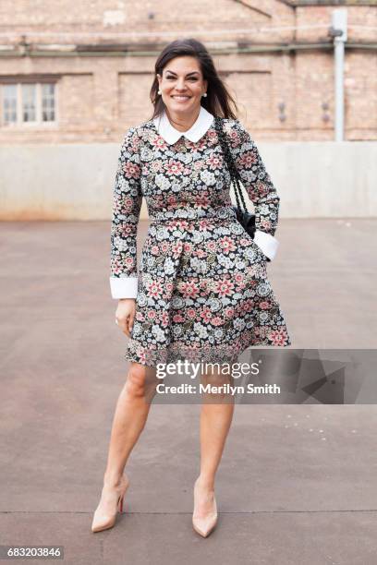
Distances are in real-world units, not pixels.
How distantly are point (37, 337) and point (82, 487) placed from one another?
3102 millimetres

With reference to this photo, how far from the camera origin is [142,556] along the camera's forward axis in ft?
10.9

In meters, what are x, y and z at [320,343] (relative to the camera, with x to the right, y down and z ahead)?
(0.98, 0.46, 6.64)

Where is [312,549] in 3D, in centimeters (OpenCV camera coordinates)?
(47, 100, 335)

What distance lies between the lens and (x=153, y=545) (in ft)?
11.2

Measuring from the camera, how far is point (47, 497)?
388cm

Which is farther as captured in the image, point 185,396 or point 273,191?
point 185,396

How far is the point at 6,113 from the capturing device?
92.9 ft

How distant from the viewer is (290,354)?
6.31 metres

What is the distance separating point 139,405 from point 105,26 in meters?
25.5

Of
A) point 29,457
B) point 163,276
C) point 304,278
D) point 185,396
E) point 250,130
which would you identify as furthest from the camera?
point 250,130

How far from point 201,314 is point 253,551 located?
2.98 feet

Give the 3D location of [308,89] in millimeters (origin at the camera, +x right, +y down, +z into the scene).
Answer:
(3664, -5927, 27328)

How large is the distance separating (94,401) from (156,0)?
947 inches

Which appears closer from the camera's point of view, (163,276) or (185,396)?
(163,276)

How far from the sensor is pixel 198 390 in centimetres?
537

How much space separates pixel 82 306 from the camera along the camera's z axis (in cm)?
812

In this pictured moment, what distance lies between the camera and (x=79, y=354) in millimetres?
6441

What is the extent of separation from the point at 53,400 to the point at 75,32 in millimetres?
23873

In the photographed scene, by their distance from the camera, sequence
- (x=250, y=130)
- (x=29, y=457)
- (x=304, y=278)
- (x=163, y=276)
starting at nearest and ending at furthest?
(x=163, y=276) < (x=29, y=457) < (x=304, y=278) < (x=250, y=130)

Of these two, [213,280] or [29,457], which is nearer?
[213,280]

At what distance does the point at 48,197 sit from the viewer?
15.4m

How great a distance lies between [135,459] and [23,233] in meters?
9.77
